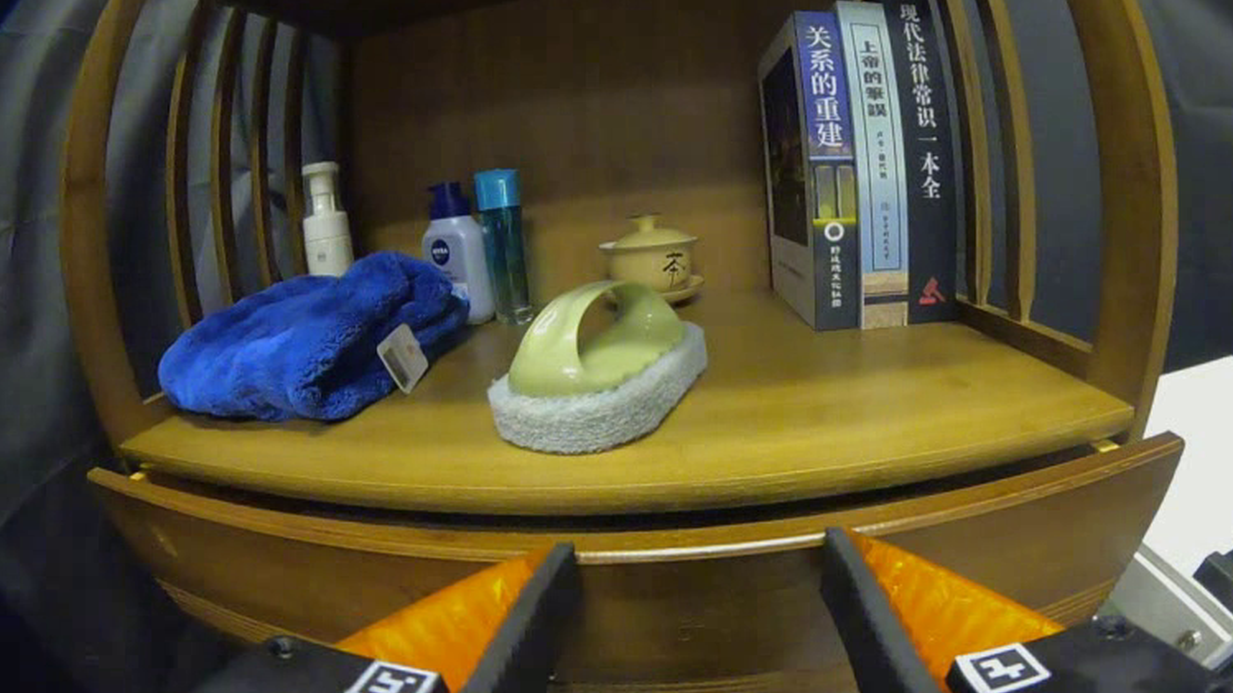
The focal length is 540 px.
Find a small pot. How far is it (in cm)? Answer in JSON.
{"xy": [652, 252], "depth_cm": 42.8}
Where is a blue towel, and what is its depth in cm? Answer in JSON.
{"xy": [272, 359], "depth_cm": 21.3}
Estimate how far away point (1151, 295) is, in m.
0.163
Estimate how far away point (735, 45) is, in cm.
46.5
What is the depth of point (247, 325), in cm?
26.8
